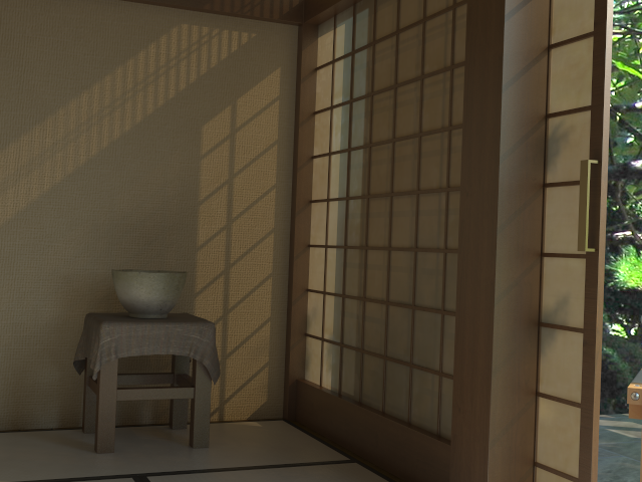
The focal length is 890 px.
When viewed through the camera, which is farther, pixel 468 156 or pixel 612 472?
pixel 612 472

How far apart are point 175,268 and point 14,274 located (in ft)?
2.66

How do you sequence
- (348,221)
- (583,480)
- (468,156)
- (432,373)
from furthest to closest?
(348,221)
(432,373)
(468,156)
(583,480)

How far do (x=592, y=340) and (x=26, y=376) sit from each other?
9.55 feet

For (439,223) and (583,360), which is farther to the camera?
(439,223)

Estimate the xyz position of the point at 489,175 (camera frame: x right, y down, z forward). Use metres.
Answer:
(0.60, -0.24, 3.16)

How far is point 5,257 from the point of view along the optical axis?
4.50 m

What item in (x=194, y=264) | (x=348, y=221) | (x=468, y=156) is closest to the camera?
(x=468, y=156)

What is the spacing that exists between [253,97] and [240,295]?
3.62ft

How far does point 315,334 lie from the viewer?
16.1 ft

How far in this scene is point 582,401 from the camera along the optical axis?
2936 mm

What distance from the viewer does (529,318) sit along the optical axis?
10.4 feet

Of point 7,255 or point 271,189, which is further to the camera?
point 271,189

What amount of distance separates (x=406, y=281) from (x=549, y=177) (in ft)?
3.15

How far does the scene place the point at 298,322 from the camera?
5008 millimetres

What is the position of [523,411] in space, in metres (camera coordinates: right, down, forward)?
(0.72, 0.60, 3.15)

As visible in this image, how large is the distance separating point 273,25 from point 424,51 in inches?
56.3

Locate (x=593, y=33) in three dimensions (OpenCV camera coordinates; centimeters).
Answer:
(92, -70, 296)

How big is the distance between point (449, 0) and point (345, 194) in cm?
126

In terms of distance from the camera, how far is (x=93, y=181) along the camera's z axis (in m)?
4.66

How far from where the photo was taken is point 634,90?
8770 mm

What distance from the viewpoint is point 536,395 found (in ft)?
10.4

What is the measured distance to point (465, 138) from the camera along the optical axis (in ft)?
10.9
